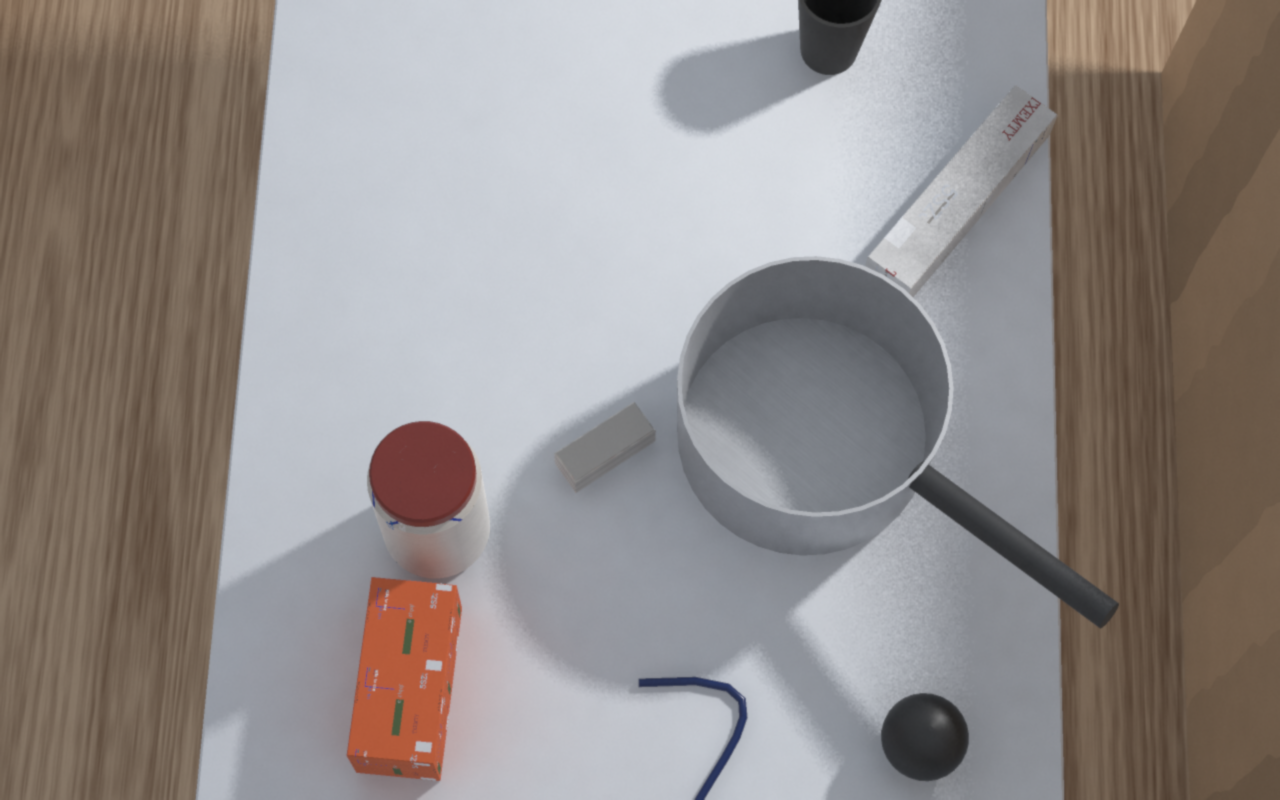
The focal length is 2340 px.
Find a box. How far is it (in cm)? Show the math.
Location: (963, 191)
Opposite edges: (940, 172), (985, 211)
Size in the image = √((985 - 940)² + (211 - 172)²) = 60 px
Actual size ≈ 4.7 cm
Distance = focal length × actual size / size in the image = 2340 × 4.7 / 60 = 183.3 cm
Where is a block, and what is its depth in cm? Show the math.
Location: (605, 447)
Opposite edges: (563, 474), (647, 419)
Size in the image = √((647 - 563)² + (474 - 419)²) = 100 px
Actual size ≈ 7.7 cm
Distance = focal length × actual size / size in the image = 2340 × 7.7 / 100 = 180.2 cm
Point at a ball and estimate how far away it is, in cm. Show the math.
Location: (925, 737)
Opposite edges: (881, 737), (968, 737)
Size in the image = 968 - 881 = 87 px
Actual size ≈ 6.2 cm
Distance = focal length × actual size / size in the image = 2340 × 6.2 / 87 = 166.8 cm
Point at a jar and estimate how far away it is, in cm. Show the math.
Location: (429, 499)
Opposite edges: (376, 517), (482, 481)
Size in the image = √((482 - 376)² + (517 - 481)²) = 112 px
Actual size ≈ 7.8 cm
Distance = focal length × actual size / size in the image = 2340 × 7.8 / 112 = 163.0 cm
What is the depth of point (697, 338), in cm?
173.6
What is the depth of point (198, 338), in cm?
262.4
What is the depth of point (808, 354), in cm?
181.8
